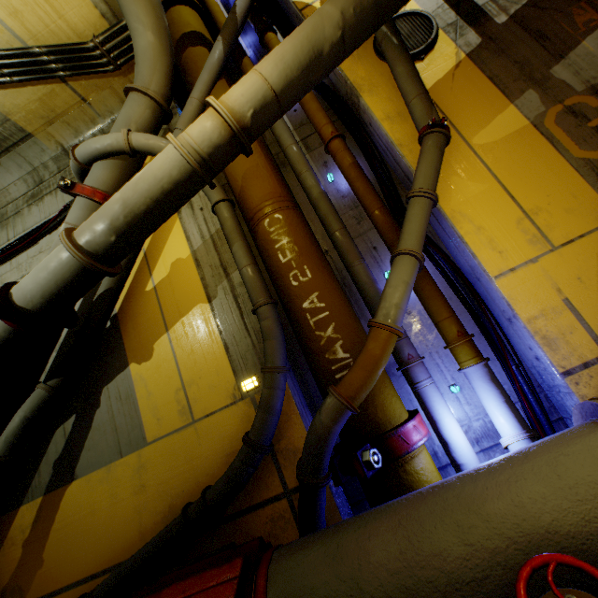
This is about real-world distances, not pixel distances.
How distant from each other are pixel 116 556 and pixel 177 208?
393cm

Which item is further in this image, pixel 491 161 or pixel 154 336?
pixel 154 336

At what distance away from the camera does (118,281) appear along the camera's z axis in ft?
12.6

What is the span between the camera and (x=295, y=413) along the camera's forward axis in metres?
3.25

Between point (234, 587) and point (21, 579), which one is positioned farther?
point (21, 579)

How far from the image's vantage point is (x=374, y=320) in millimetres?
2654

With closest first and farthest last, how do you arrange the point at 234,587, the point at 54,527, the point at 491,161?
the point at 234,587
the point at 491,161
the point at 54,527

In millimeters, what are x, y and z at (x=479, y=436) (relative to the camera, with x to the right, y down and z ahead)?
(1919, 1463, 3174)

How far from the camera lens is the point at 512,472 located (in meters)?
1.83

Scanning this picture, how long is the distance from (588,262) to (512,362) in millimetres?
1199

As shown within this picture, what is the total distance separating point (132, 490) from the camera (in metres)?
3.49

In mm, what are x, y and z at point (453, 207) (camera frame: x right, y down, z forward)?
(1737, -1024, 3359)

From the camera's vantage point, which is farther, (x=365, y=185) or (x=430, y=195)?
(x=365, y=185)

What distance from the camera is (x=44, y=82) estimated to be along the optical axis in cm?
434

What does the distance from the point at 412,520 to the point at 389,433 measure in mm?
837

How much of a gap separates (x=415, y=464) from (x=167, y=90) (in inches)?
216

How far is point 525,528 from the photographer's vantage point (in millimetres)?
1606

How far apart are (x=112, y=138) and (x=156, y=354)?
2.71 meters

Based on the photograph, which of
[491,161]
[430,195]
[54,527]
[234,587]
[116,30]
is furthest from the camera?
[116,30]

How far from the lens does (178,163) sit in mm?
2922

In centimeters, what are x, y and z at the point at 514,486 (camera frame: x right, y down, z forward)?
(127, 110, 176)

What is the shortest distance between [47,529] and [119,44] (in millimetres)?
6440

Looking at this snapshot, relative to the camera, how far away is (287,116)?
4.80m
